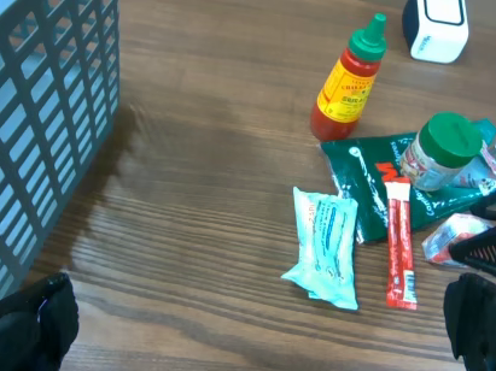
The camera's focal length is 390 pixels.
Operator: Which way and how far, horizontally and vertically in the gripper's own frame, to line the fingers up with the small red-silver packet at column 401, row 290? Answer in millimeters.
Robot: Move 143 mm to the right and 240 mm down.
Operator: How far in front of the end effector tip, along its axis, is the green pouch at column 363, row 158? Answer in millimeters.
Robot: I'd say 382 mm.
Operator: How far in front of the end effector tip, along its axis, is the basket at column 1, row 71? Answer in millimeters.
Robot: I'd say 145 mm.
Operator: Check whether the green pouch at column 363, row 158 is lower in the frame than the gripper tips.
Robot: No.
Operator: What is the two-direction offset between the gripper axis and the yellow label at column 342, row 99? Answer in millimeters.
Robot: To center the yellow label at column 342, row 99 on the tool axis, the gripper moves 89 mm to the right and 74 mm down.
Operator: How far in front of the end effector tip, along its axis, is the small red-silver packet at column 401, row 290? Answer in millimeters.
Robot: I'd say 239 mm.
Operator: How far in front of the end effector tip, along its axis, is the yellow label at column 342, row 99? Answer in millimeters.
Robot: I'd say 380 mm.
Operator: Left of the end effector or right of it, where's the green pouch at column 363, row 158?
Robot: Going by the photo, right.
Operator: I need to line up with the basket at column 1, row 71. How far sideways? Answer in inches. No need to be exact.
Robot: My estimate is 6 in to the left.
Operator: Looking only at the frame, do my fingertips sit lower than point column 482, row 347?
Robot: No.
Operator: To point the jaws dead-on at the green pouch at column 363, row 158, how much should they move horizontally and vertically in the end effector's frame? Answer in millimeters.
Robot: To line the gripper up with the green pouch at column 363, row 158 in its own frame, it should move 124 mm to the right and 154 mm down.
